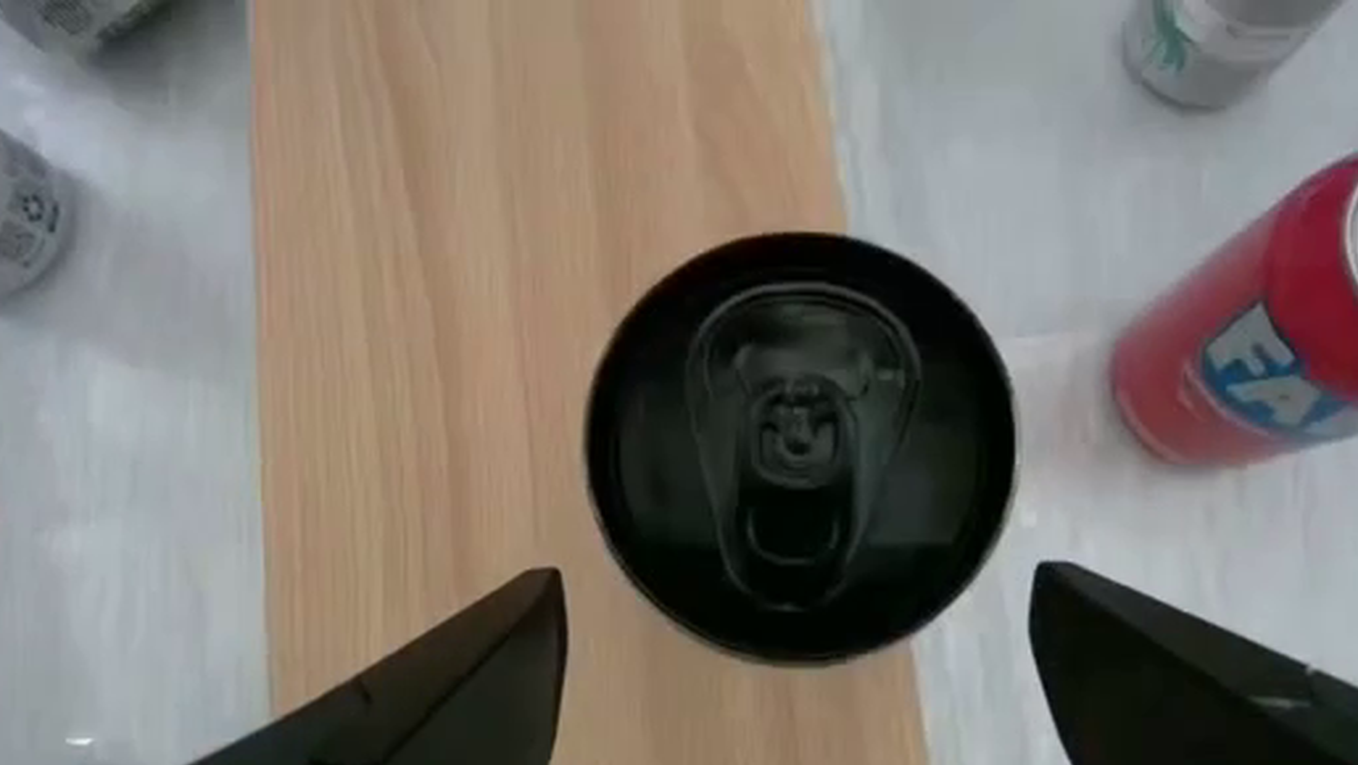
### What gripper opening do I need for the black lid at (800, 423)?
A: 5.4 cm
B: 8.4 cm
A

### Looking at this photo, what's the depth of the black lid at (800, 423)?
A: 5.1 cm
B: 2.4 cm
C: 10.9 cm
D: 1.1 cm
C

